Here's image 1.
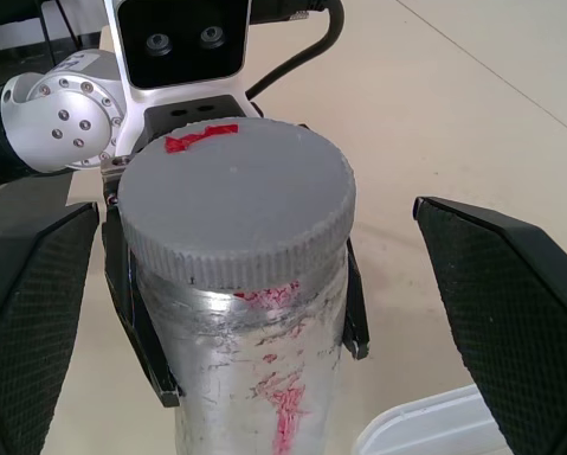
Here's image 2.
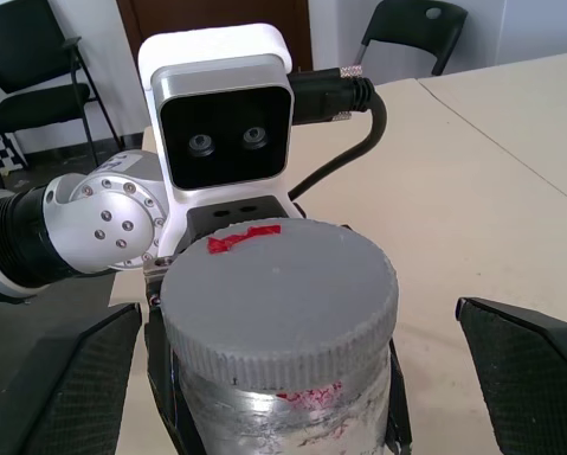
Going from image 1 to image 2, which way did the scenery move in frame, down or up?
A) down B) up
A) down
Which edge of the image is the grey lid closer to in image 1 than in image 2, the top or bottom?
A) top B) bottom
A) top
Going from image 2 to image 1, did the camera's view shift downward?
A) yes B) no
A) yes
